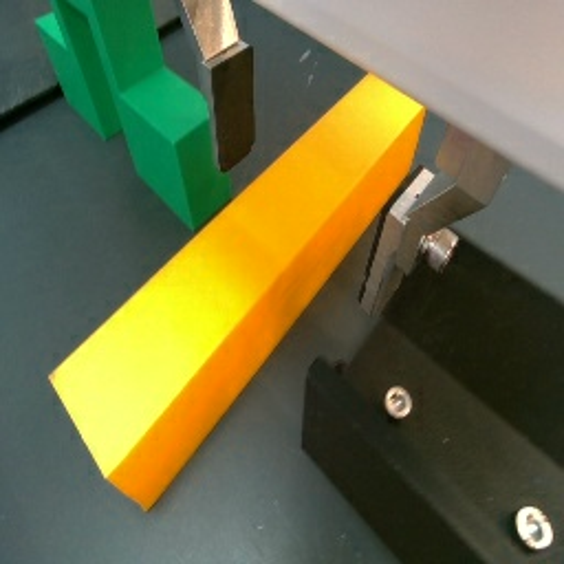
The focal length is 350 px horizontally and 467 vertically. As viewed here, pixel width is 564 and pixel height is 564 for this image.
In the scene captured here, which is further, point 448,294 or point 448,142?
point 448,294

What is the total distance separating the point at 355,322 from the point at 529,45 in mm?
122

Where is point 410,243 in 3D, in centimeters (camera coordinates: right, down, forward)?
(4.4, -1.0, 11.1)

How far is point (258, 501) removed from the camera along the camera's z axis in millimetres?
129

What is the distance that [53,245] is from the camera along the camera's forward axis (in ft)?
0.64

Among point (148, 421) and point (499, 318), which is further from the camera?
point (499, 318)

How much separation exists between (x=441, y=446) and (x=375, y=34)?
11.4 cm

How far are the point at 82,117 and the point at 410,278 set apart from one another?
0.25 m

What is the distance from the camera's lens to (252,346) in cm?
14.0

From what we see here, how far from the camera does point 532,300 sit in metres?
0.13

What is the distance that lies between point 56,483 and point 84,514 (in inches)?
0.65

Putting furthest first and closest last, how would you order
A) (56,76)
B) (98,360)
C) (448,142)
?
(56,76)
(98,360)
(448,142)

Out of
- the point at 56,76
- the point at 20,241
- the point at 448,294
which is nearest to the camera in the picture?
the point at 448,294

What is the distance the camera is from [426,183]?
0.361 ft

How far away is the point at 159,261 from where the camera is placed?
18.7cm

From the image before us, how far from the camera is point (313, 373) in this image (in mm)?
100

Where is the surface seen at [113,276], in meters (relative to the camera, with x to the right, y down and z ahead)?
(-0.086, -0.003, 0.182)

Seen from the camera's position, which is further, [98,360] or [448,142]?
[98,360]

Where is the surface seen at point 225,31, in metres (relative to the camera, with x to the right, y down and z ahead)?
(-0.020, -0.077, 0.140)

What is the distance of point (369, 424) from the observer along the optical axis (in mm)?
93

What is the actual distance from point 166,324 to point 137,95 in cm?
11.0

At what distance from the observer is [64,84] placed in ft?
0.81

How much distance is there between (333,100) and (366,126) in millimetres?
90
